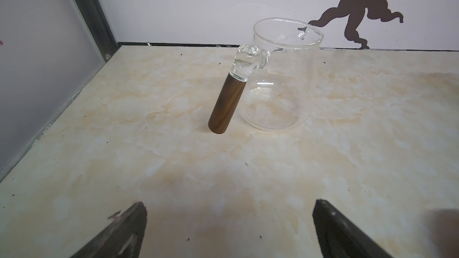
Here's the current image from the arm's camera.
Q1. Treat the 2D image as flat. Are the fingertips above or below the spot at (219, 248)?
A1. above

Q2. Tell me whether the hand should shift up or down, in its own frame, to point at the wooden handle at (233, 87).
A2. up

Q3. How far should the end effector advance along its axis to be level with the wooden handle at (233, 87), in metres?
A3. 0.101

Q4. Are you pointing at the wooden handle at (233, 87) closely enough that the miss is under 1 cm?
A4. no

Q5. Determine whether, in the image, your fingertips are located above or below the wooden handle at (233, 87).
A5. below

